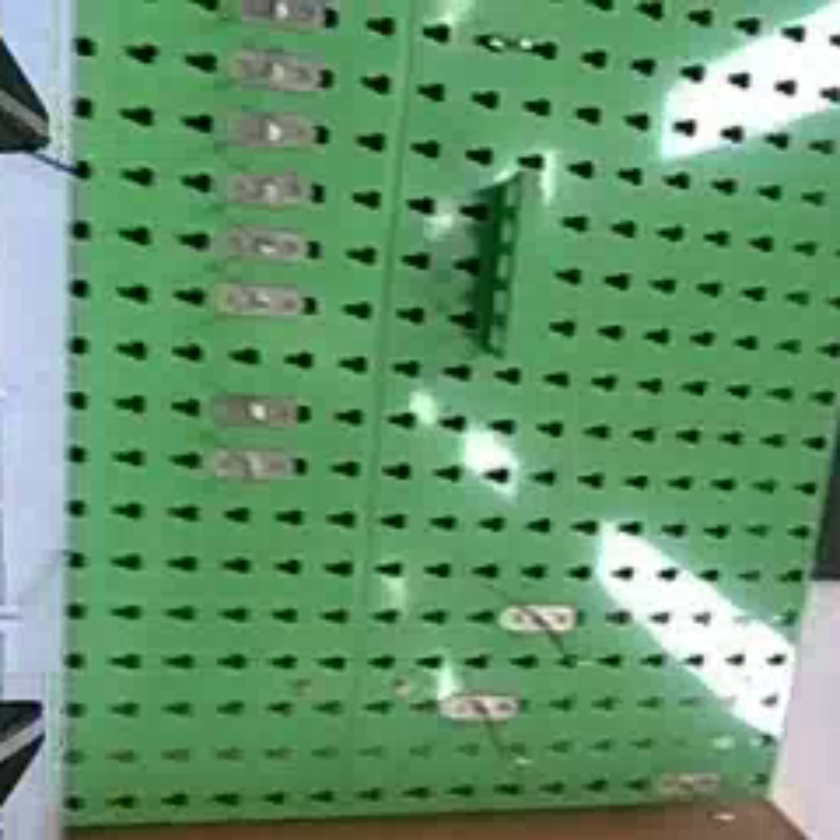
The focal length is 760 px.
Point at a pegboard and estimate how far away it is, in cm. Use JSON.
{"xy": [474, 229], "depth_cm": 70.3}
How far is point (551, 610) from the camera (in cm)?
78.4
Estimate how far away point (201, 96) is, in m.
0.645
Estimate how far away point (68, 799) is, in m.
0.734
